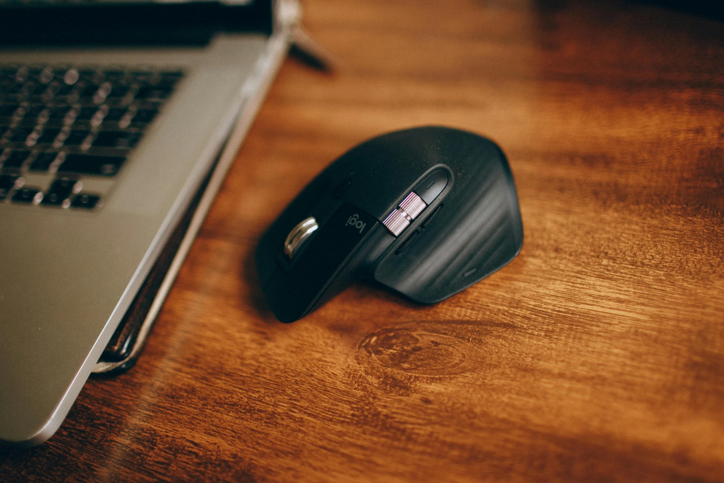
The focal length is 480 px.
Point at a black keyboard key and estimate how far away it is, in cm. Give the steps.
Pixel: (92, 164)
Endpoints: (61, 164), (122, 164)
Apparent size = 122 − 61 = 61 px
Physical size ≈ 3.4 cm
Distance = focal length × physical size / apparent size = 480 × 3.4 / 61 = 26.8 cm
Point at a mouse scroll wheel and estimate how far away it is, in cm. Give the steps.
Pixel: (404, 214)
Endpoints: (389, 229), (420, 198)
Apparent size = √((420 − 389)² + (229 − 198)²) = 44 px
Physical size ≈ 1.8 cm
Distance = focal length × physical size / apparent size = 480 × 1.8 / 44 = 19.6 cm
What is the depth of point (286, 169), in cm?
28.4
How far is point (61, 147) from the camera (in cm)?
26.9
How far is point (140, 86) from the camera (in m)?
0.29
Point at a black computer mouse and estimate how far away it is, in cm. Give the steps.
Pixel: (395, 222)
Endpoints: (256, 266), (512, 181)
Apparent size = √((512 − 256)² + (266 − 181)²) = 270 px
Physical size ≈ 11.8 cm
Distance = focal length × physical size / apparent size = 480 × 11.8 / 270 = 21.0 cm
